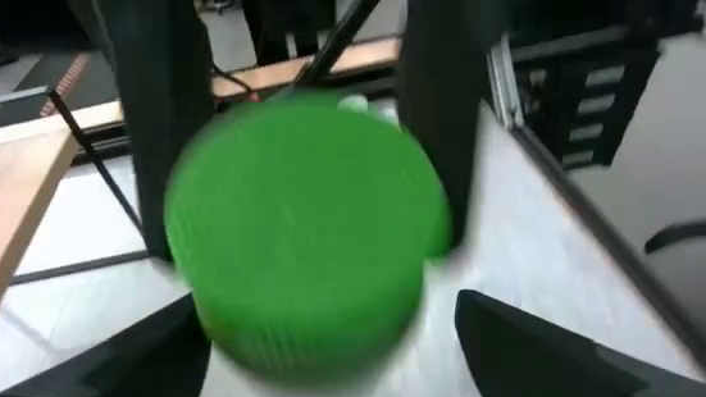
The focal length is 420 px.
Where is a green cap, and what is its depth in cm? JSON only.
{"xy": [306, 237], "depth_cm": 6.1}
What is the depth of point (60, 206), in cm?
50.3
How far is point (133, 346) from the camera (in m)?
0.072
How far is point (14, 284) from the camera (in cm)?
42.3
